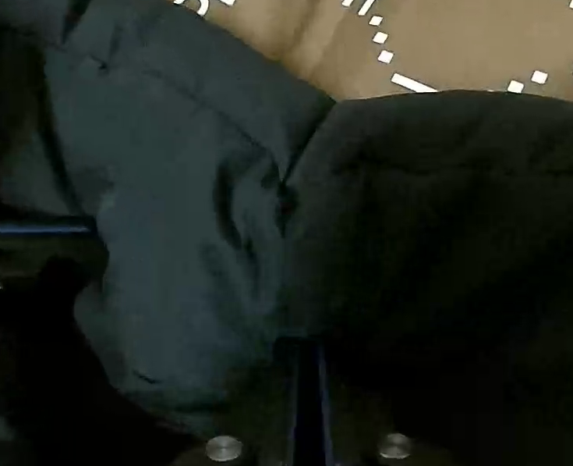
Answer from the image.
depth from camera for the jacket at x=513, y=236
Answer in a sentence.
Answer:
It's about 9.3 cm away.
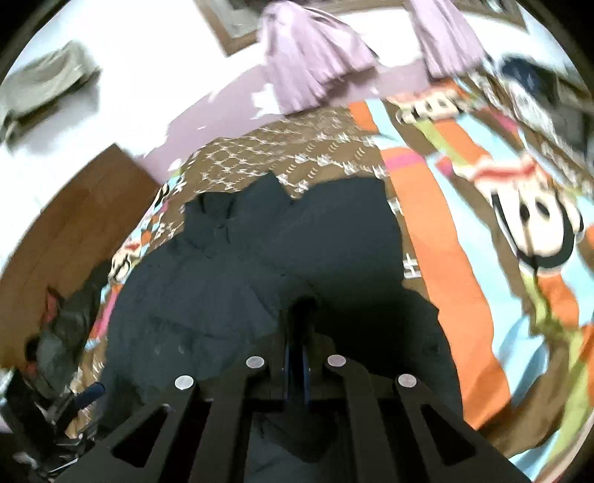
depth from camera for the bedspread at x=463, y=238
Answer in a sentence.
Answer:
It's about 23.3 cm away.
